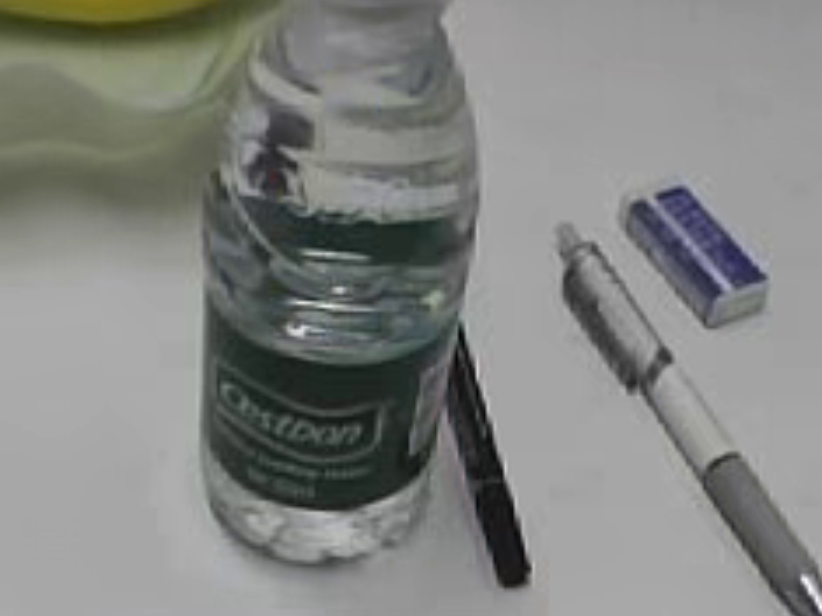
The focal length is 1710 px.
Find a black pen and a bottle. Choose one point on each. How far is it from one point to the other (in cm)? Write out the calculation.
Black pen: pixel (470, 414), depth ≈ 44.6 cm
Bottle: pixel (344, 187), depth ≈ 33.4 cm
Gap across the image ≈ 5.2 cm
Depth gap = 44.6 - 33.4 = 11.2 cm
Straight-line distance = √(gap across the image² + depth gap²) = √(5.2² + 11.2²) = 12.3 cm
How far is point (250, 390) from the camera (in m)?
0.380
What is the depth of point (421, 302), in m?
0.359
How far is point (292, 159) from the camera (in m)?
0.334
